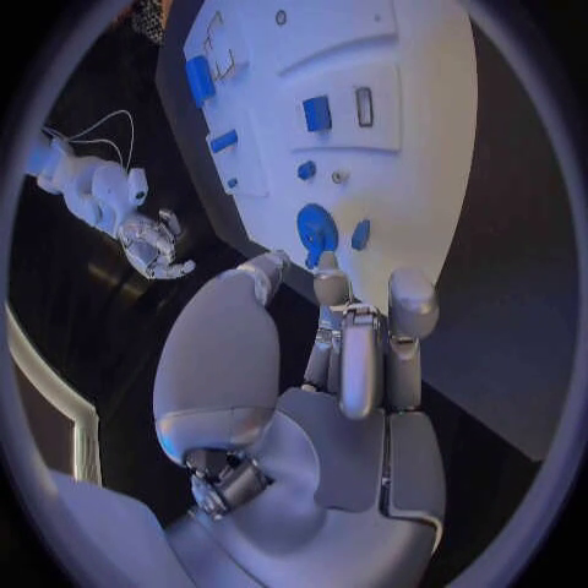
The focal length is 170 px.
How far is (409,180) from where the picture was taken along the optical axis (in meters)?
0.10

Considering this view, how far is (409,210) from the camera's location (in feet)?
0.38

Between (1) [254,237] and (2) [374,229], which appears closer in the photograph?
(2) [374,229]

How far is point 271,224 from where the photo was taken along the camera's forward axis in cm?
30.2

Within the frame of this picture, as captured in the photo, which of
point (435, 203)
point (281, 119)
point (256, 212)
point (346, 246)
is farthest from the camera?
point (256, 212)

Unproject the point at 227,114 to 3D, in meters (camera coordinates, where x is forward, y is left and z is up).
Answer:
(0.183, 0.103, 0.216)

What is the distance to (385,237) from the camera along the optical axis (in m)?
0.15

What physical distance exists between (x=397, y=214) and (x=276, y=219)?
20.3 centimetres

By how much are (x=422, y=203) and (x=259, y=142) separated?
19.9 cm

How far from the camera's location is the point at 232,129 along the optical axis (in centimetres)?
19.6

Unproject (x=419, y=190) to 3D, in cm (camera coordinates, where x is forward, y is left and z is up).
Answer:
(10.0, -9.8, 6.5)

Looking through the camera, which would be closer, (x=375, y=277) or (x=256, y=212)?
(x=375, y=277)

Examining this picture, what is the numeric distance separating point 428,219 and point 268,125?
7.27 inches

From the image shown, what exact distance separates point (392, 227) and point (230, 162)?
10.39 inches

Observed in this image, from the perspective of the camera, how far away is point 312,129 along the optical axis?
0.351ft

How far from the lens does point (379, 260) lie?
17.4cm

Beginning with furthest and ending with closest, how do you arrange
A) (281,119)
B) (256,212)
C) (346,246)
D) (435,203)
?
(256,212) > (346,246) > (281,119) > (435,203)

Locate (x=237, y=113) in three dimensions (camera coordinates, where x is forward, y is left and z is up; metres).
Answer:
(0.170, 0.081, 0.200)

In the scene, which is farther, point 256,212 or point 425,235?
point 256,212

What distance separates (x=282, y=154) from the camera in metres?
0.18

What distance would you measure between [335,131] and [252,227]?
0.29 metres

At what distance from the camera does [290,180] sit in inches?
7.74

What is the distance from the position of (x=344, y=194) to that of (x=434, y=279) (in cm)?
11.6
